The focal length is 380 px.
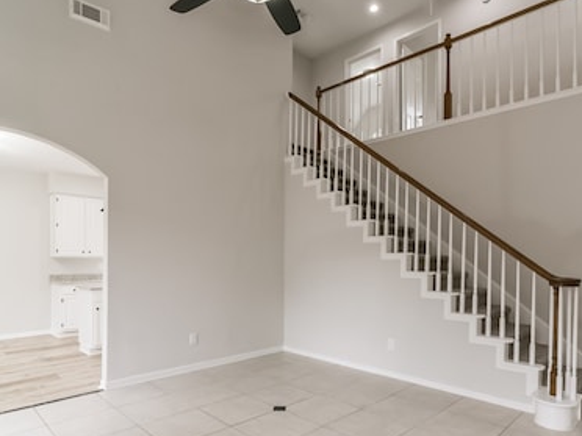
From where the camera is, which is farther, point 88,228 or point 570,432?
point 88,228

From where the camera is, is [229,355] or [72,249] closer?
[229,355]

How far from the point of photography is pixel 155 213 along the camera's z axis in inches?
167

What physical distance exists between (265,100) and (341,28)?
299cm

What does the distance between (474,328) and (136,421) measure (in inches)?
124

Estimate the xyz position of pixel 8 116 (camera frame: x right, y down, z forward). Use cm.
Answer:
(-239, -84, 337)

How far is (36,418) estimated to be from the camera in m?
3.14

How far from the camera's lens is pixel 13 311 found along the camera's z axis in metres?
6.27

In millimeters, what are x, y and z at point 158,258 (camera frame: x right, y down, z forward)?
(-1460, 473, 4213)

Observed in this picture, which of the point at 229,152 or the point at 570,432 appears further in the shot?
the point at 229,152

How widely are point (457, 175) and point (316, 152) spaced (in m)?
2.00

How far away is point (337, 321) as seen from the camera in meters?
4.72

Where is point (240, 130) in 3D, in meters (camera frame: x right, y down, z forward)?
(-0.66, -1.12, 5.11)

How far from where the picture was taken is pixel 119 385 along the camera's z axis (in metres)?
3.82

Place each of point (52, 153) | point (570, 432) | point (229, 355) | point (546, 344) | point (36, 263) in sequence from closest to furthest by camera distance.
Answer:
point (570, 432), point (546, 344), point (229, 355), point (52, 153), point (36, 263)

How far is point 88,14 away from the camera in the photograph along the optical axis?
3.90 metres

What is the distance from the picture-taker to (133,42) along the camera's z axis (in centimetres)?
421

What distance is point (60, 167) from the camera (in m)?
6.59

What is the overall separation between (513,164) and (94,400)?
5.08 m

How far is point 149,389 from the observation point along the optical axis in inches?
148

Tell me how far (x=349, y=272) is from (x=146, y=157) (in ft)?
8.83

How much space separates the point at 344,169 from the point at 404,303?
2221 mm

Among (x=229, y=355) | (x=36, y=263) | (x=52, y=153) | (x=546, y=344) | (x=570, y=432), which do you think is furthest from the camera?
(x=36, y=263)
